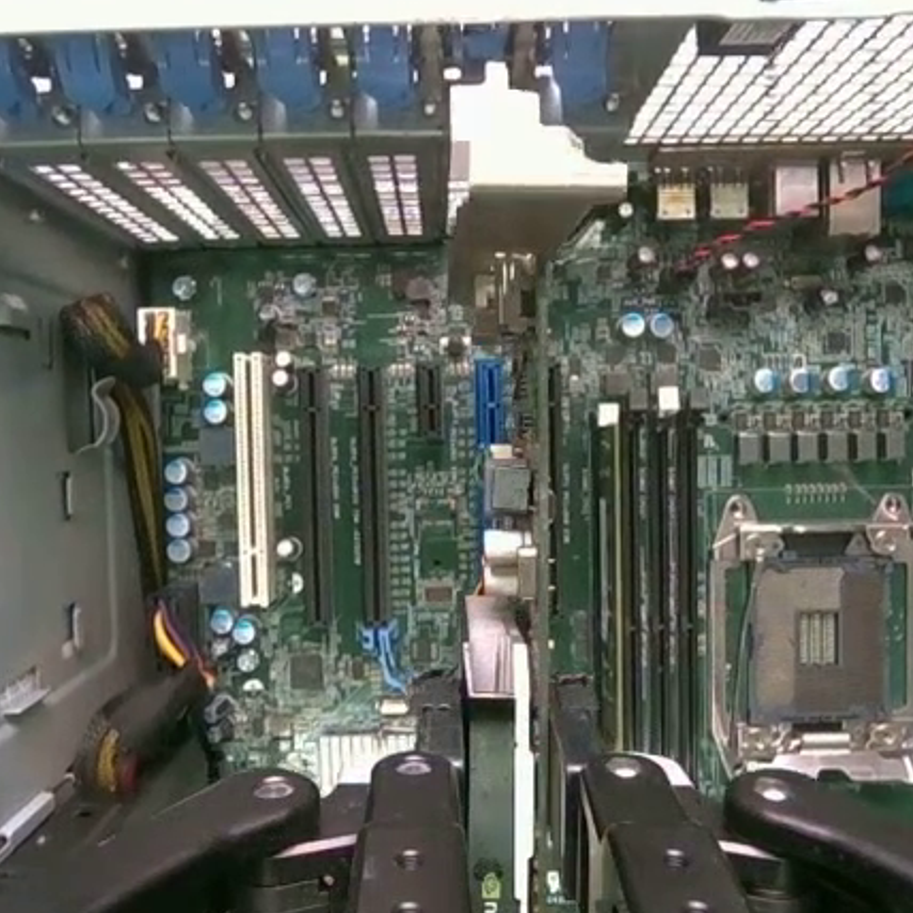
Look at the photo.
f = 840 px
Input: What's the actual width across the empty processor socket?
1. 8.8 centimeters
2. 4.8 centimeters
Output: 2
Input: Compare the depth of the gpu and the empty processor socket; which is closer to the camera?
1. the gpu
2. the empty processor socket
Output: 1
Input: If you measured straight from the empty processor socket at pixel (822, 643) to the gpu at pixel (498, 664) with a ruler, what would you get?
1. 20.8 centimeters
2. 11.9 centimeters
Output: 1
